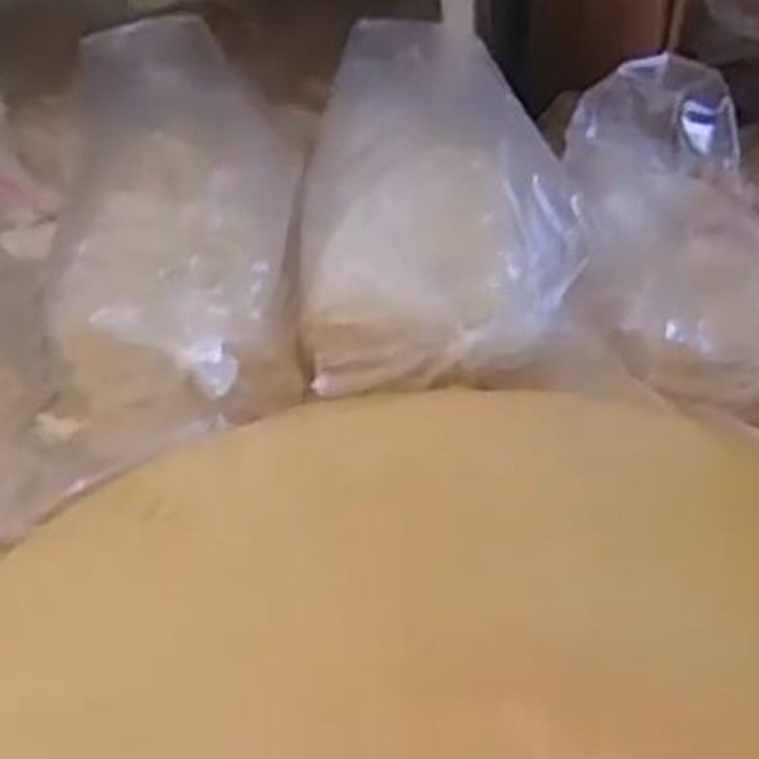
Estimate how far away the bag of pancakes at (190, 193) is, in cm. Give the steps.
Edge pixels: (188, 13), (193, 418)
Physical span ≈ 25.9 cm
Span in the image = √((193 - 188)² + (418 - 13)²) = 405 px
Focal length ≈ 1200 px
Distance from the camera = focal length × physical span / span in the image = 1200 × 25.9 / 405 = 76.7 cm
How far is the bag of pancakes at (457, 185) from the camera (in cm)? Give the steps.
Edge pixels: (429, 22), (429, 387)
Physical span ≈ 23.5 cm
Span in the image = 387 - 22 = 365 px
Distance from the camera = focal length × physical span / span in the image = 1200 × 23.5 / 365 = 77.3 cm
